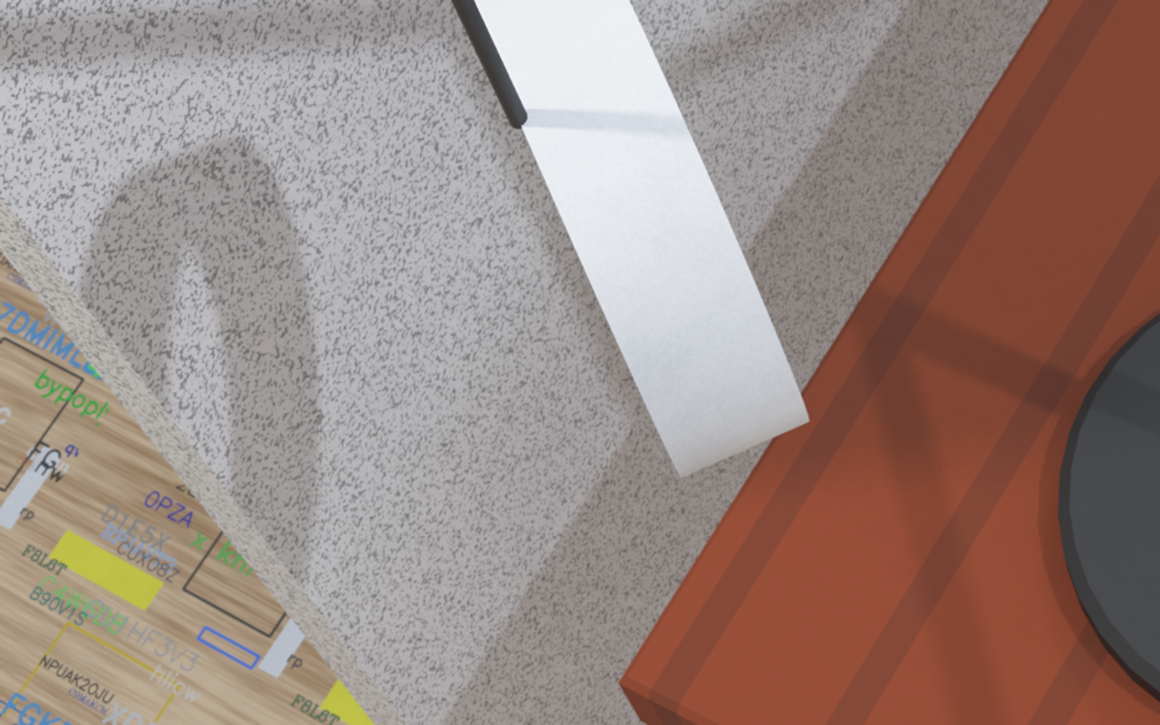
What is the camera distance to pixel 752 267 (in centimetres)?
102.5

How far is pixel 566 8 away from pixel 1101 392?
0.278 metres

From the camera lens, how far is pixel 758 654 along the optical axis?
78.9 centimetres

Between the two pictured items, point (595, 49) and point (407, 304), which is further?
point (407, 304)

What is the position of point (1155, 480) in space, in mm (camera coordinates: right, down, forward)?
(133, 27, 771)

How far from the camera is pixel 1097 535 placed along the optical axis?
2.520ft

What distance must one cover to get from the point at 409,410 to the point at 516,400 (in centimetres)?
5.8

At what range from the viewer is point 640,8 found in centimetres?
89.0

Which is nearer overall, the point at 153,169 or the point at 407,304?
the point at 153,169

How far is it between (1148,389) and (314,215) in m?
0.200

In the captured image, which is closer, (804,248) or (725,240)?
(725,240)

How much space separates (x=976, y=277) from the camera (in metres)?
0.821

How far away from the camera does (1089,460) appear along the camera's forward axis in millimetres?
777

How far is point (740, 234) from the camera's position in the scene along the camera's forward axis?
1007 millimetres

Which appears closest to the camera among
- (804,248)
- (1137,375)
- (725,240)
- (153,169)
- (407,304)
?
(725,240)

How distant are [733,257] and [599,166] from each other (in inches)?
1.02

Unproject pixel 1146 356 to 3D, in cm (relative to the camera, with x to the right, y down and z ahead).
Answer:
(13.3, -0.1, 78.6)

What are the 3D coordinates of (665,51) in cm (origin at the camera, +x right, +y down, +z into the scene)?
(2.3, -8.5, 91.3)

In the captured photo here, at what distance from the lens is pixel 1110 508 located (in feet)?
2.528

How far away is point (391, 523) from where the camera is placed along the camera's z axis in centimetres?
88.9

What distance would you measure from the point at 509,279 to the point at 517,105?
36.1cm

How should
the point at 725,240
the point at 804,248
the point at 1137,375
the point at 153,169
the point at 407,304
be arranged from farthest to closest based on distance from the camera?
1. the point at 804,248
2. the point at 407,304
3. the point at 1137,375
4. the point at 153,169
5. the point at 725,240

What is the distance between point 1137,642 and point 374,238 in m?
0.210
